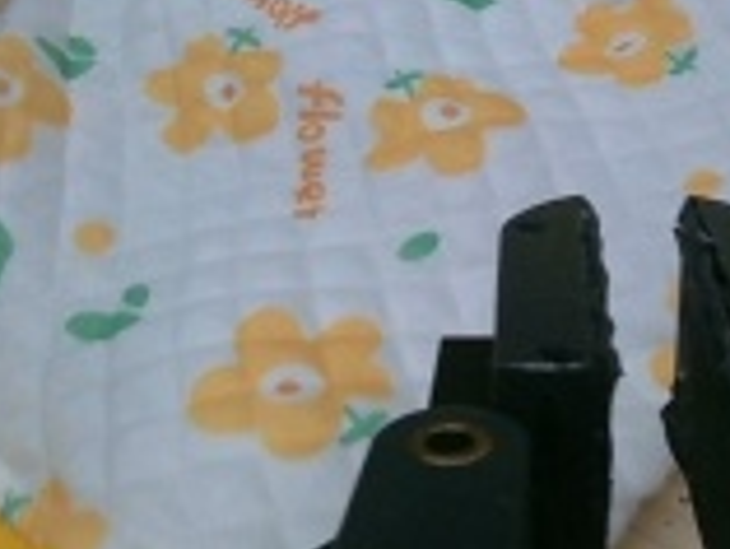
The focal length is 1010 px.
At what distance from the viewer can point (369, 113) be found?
0.640 ft

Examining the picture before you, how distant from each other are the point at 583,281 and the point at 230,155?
125 millimetres

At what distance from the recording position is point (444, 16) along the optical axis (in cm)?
21.0

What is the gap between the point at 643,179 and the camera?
17.8 centimetres

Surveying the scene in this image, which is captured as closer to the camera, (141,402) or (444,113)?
(141,402)

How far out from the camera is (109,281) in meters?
0.185

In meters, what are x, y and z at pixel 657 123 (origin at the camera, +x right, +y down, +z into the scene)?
(0.055, -0.029, 0.185)

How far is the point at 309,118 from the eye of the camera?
0.648 feet

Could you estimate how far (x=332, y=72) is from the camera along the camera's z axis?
20.4 cm

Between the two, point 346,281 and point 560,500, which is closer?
point 560,500

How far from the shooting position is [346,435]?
0.155m

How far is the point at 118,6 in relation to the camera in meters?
0.231

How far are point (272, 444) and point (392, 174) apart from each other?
0.055 metres

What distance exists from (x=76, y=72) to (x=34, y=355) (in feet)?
0.223

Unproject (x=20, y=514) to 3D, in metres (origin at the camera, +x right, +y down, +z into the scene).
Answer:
(-0.051, 0.036, 0.168)

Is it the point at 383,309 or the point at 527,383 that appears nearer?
the point at 527,383

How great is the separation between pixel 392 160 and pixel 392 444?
12.1cm
